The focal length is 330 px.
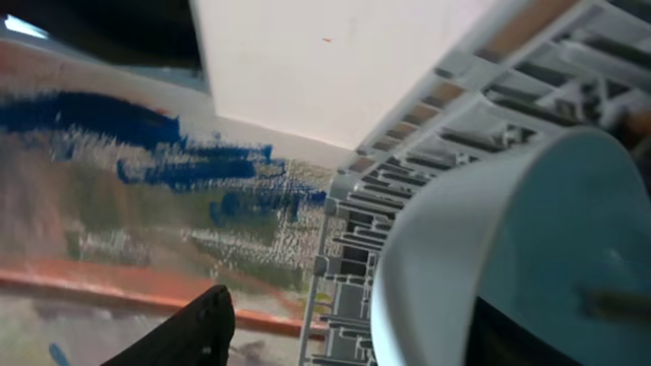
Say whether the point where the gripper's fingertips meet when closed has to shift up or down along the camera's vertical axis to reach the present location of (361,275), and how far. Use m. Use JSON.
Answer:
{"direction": "down", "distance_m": 0.109}

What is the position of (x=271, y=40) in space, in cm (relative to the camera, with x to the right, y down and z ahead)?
(-8.5, -21.5, 49.5)

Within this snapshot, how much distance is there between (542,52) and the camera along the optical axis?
0.21 metres

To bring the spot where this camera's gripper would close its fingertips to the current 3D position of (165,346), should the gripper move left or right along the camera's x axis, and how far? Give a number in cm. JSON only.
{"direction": "left", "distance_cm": 2.9}

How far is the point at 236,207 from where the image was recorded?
0.73 metres

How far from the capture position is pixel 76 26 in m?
0.65

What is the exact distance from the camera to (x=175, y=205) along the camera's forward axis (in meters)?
0.70

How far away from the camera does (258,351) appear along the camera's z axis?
680 millimetres

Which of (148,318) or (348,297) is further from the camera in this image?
(148,318)

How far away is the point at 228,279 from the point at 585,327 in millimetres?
666

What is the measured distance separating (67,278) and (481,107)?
0.76 m

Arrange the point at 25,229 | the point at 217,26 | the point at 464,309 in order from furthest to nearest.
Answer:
1. the point at 25,229
2. the point at 217,26
3. the point at 464,309

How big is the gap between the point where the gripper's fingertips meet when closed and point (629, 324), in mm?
112

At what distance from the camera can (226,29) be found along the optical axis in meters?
0.49

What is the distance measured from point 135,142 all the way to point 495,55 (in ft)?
2.35

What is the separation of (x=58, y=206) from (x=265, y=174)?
41.2 cm

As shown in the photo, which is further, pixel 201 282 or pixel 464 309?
pixel 201 282

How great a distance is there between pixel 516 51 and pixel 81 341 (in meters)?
0.80

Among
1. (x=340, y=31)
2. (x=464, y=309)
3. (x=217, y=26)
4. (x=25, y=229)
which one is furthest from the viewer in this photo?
(x=25, y=229)

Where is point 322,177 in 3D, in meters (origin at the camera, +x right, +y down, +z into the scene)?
(-0.012, -0.014, 0.796)

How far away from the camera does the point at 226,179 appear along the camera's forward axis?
2.427 feet

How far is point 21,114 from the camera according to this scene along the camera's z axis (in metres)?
0.66

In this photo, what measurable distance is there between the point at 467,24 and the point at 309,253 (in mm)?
539

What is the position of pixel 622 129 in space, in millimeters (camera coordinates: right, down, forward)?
(175, -32, 195)

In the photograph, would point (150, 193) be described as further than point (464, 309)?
Yes

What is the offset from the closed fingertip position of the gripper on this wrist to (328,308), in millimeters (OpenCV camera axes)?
(1, 153, 398)

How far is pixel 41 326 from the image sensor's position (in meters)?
0.60
